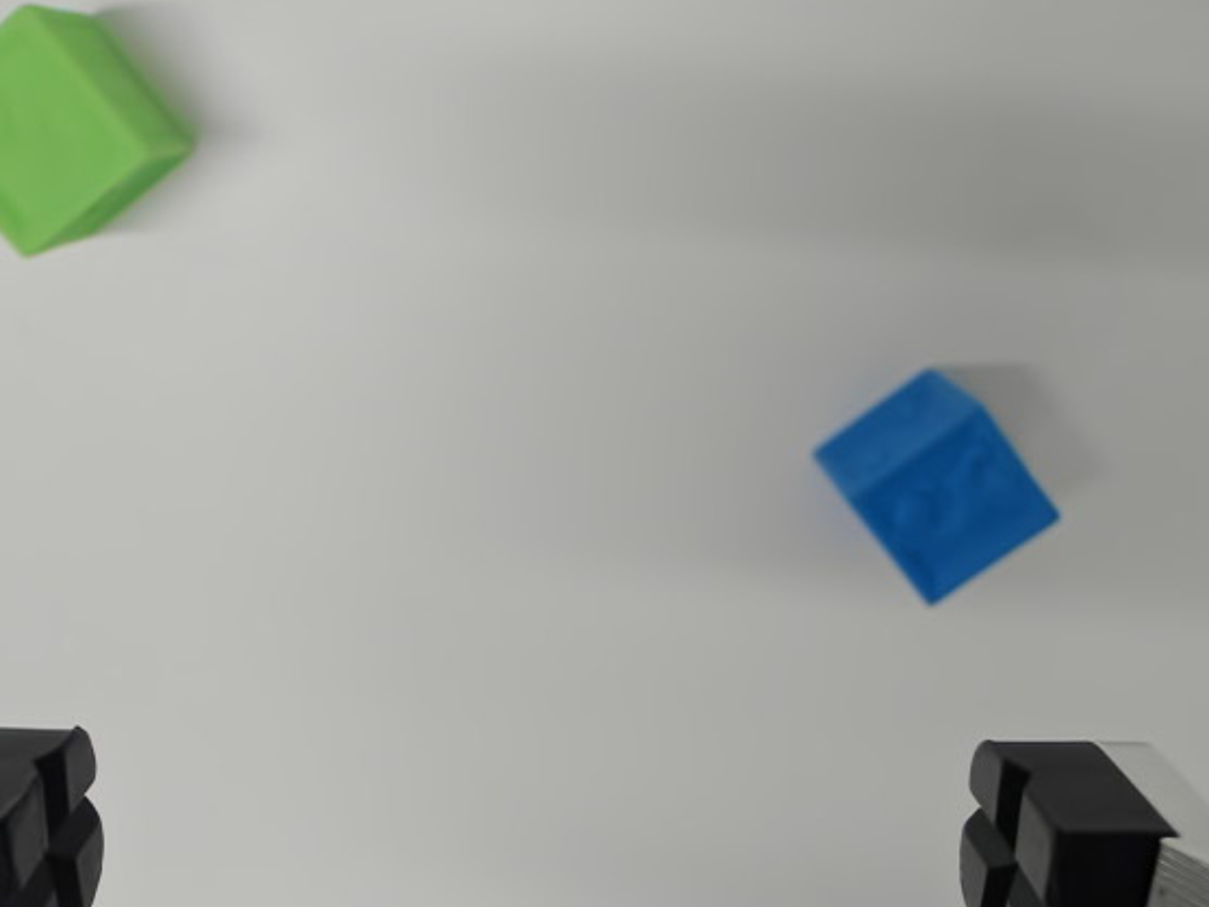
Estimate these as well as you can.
**What width must the gripper clear to close on the blue cube @ <934, 487> (inches)?**
2.1 inches

**Tell me the distance from the camera to the white table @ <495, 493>. Give it in inches.**
16.8 inches

**Determine the distance from the white table @ <495, 493> to the green cube @ <44, 124>. Give it in inches.**
7.7 inches

